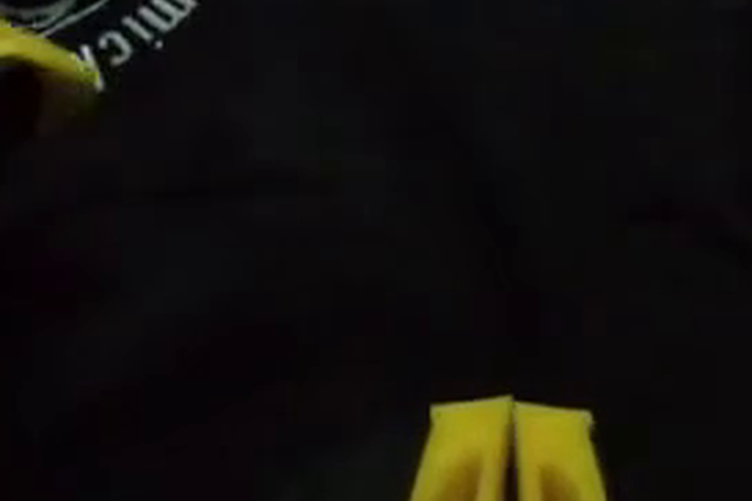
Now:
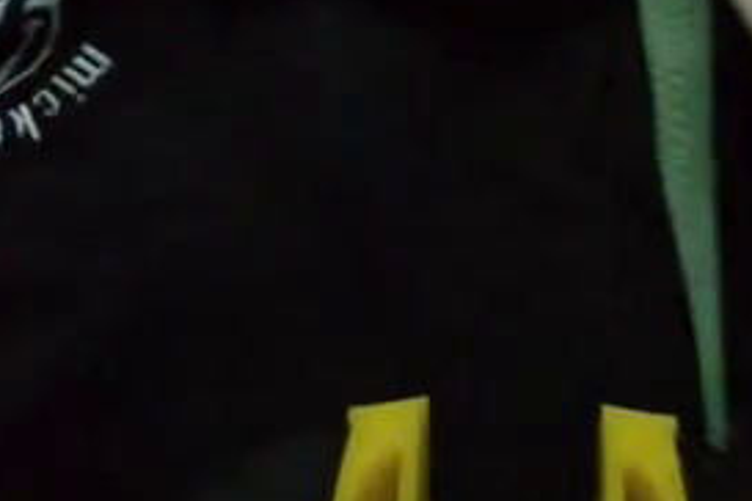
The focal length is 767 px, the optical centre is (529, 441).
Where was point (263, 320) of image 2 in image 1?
[388, 351]
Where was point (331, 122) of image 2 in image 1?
[478, 113]
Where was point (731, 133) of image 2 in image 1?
out of view
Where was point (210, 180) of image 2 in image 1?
[323, 164]
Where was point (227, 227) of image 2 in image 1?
[343, 225]
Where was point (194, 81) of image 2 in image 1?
[304, 41]
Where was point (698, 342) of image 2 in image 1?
out of view
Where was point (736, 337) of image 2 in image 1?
out of view
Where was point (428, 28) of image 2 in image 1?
[595, 20]
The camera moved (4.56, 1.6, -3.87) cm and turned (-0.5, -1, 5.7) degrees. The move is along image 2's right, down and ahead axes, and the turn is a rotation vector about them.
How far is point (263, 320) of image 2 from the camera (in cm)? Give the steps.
Match in image 1: (388, 351)
Lens distortion: too large to triangulate
Depth by eye ≈ 21.3 cm
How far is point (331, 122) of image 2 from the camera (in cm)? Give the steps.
Match in image 1: (478, 113)
Lens distortion: too large to triangulate
Depth by eye ≈ 23.5 cm
